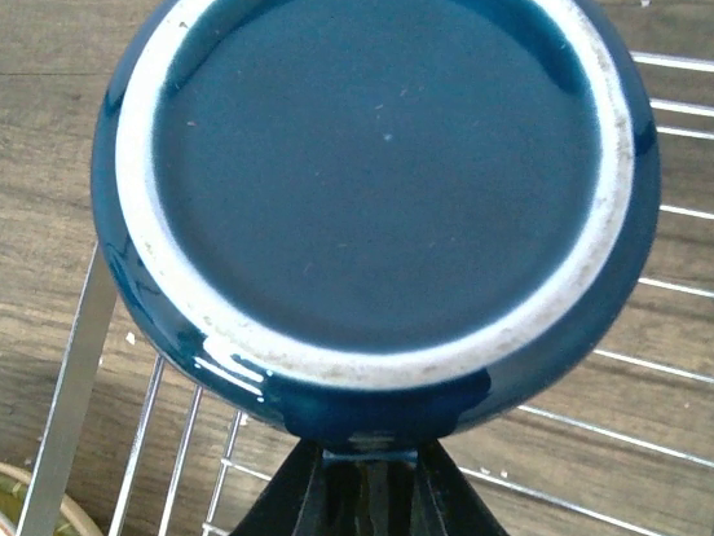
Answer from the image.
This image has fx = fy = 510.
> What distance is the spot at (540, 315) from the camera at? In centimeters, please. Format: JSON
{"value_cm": 6.2}
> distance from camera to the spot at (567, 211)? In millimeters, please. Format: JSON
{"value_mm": 67}
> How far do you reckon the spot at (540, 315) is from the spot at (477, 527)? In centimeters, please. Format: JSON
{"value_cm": 2.6}
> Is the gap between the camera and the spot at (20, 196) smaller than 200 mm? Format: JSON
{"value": false}
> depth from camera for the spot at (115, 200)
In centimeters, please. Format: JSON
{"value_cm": 6.7}
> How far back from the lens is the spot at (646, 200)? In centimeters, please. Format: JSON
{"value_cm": 6.7}
